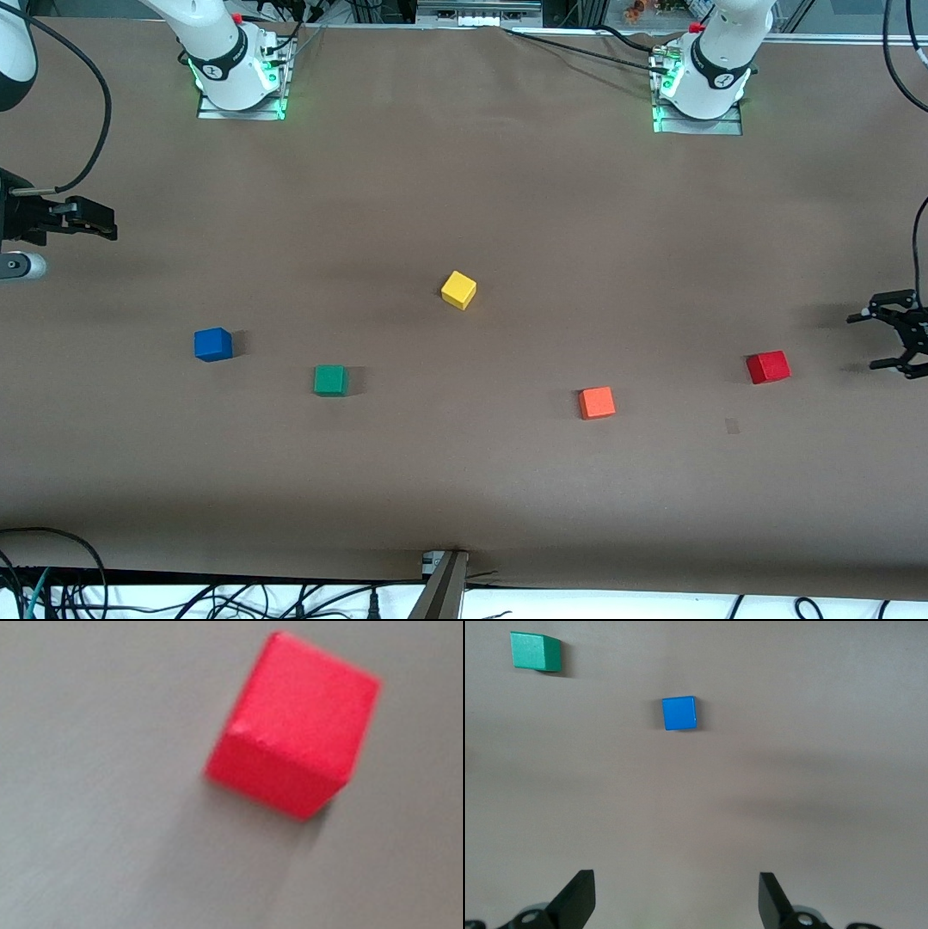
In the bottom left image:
I'm wondering whether the red block at pixel (293, 727) is less wide than 11 centimeters. Yes or no?
Answer: yes
What's the z-distance of the red block at pixel (293, 727) from the camera?
Answer: The estimated depth of the red block at pixel (293, 727) from the camera is 24.5 centimeters.
